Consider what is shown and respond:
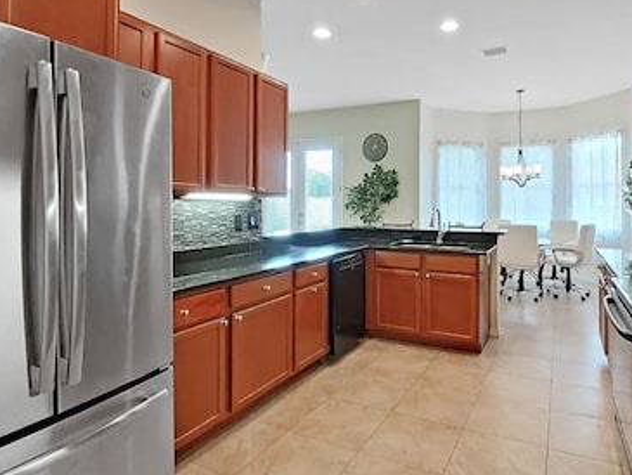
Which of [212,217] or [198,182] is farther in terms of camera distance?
[212,217]

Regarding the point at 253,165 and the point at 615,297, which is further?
the point at 253,165

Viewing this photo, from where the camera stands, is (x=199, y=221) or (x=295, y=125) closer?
(x=199, y=221)

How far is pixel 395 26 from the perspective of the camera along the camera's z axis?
395 cm

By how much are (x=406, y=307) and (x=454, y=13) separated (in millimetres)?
2675

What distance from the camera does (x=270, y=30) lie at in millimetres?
4201

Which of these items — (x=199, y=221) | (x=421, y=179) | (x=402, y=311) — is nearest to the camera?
(x=199, y=221)

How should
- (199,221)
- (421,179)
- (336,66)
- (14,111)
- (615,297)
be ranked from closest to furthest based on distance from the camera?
(14,111)
(615,297)
(199,221)
(336,66)
(421,179)

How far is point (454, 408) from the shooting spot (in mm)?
2760

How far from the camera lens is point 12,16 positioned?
153 cm

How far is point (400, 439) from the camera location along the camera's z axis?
247 centimetres

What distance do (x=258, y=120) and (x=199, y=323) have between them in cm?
148

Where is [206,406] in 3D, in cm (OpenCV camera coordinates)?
(-55, 88, 247)

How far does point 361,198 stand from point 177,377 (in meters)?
5.29

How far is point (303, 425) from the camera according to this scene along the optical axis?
2.68 meters

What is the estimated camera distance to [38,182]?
129 cm

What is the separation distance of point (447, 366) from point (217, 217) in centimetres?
212

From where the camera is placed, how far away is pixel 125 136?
1.57m

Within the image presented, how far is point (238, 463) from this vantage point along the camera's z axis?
7.75ft

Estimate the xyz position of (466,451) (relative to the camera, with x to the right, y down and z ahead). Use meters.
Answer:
(0.82, 1.12, 2.31)

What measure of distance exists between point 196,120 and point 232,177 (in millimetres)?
438

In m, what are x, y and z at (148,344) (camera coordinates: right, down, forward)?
(-0.59, 0.37, 1.70)

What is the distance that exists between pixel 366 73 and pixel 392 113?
1.66 metres
